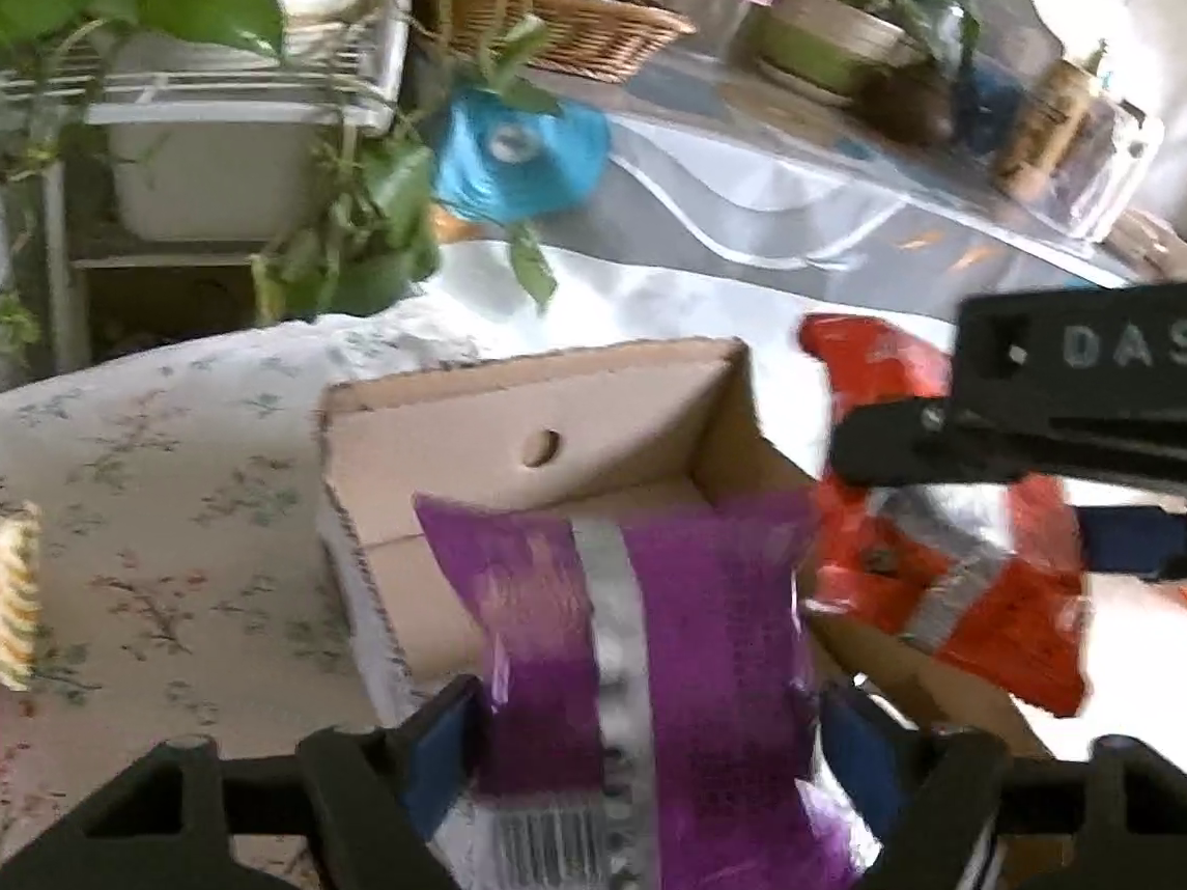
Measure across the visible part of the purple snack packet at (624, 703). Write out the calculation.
Actual span ≈ 5.5 cm
Edges: (489, 720), (807, 682)
Apparent span = sqrt((807 - 489)^2 + (720 - 682)^2) = 320 px
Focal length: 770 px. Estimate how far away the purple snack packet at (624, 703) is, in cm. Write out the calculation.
Depth = focal length * actual span / apparent span = 770 * 5.5 / 320 = 13.2 cm
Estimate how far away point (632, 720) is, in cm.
12.4
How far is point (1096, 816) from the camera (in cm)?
7.0
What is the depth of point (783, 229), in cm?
50.7
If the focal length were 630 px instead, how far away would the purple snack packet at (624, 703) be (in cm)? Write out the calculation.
Depth = focal length * actual span / apparent span = 630 * 5.5 / 320 = 10.8 cm
